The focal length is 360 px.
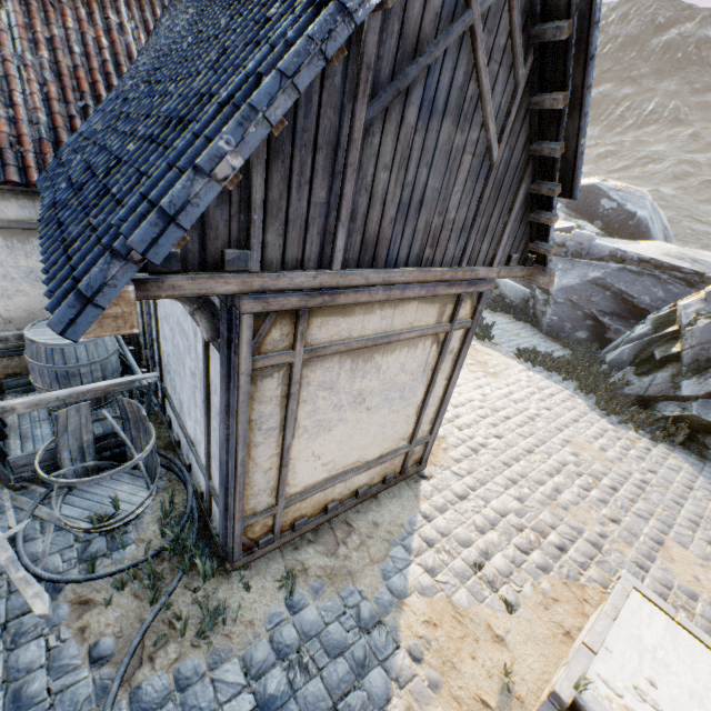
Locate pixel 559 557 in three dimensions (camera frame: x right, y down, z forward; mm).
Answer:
(2587, 2559, 4512)

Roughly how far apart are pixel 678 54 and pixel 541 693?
102 metres

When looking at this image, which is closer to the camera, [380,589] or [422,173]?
[422,173]

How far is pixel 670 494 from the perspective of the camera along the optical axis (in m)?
5.96

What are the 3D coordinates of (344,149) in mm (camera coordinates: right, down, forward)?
(-68, -1336, 2305)

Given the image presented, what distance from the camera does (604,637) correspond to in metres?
3.00

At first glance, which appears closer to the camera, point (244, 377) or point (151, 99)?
point (244, 377)

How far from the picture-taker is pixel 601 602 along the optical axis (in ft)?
13.4

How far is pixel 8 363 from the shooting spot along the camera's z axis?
16.8 feet

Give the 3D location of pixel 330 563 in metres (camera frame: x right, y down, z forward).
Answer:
(-0.28, 2.29, 3.91)

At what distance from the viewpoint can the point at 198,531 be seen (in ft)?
13.0

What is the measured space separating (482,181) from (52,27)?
6382 millimetres

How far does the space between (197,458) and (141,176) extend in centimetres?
298

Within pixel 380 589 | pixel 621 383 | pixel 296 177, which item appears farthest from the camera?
pixel 621 383

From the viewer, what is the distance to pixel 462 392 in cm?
770

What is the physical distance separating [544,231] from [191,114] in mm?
3732

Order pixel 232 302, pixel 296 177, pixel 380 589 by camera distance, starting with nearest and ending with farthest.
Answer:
pixel 296 177 → pixel 232 302 → pixel 380 589

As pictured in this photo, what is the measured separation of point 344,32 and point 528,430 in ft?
22.7

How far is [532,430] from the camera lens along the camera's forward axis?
6.91 metres

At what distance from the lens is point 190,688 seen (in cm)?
284

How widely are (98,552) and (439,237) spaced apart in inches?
180

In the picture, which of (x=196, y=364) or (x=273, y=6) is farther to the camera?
(x=196, y=364)

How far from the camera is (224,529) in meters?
3.50
